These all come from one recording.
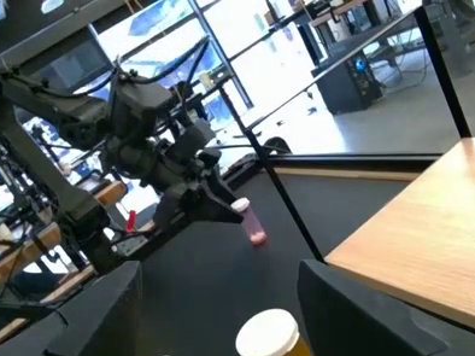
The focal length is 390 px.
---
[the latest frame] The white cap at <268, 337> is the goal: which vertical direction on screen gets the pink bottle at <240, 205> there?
down
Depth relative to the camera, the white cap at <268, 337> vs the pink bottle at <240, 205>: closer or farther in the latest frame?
closer
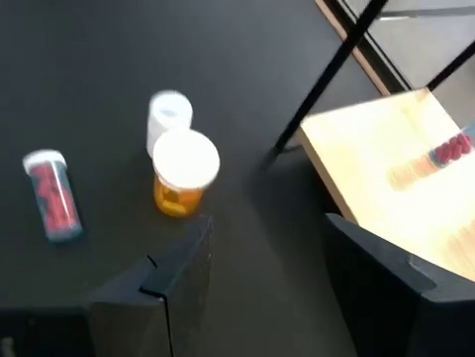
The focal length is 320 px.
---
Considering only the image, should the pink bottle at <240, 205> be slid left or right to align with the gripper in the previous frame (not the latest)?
left
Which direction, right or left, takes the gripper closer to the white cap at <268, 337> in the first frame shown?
right
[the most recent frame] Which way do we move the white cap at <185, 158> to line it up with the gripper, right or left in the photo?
right
